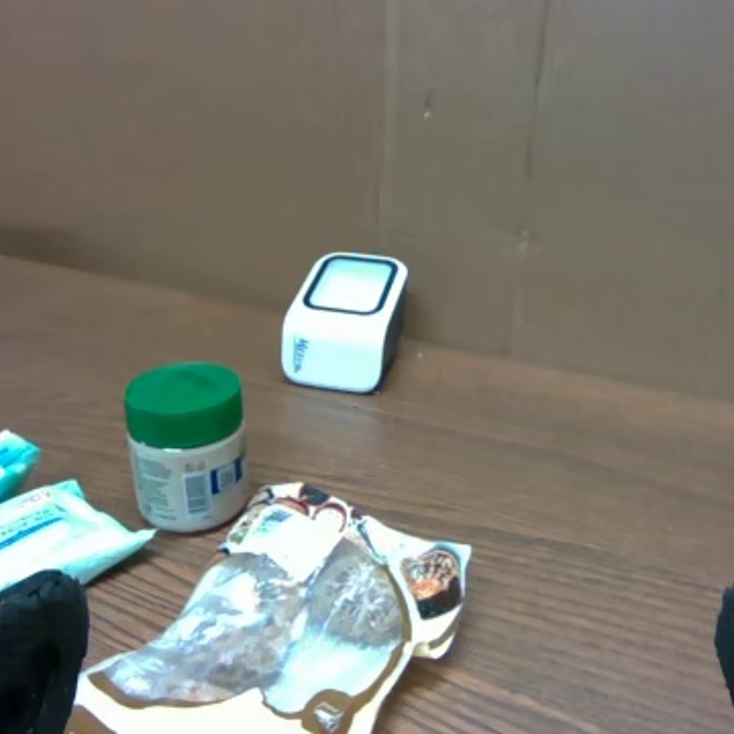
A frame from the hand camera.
(1) Which way would a fan aimed from the packet seen at (x=41, y=531) at the jar push the air, right or left as seen by the camera?
Solution: Right
(2) Suppose something hits the jar on the side next to the packet seen at (x=41, y=531). Does the jar move right or left in the image?
Solution: Right
(3) Working up from the photo's lower edge, would the jar be met sooner than the packet seen at (x=41, y=531)?
Solution: No
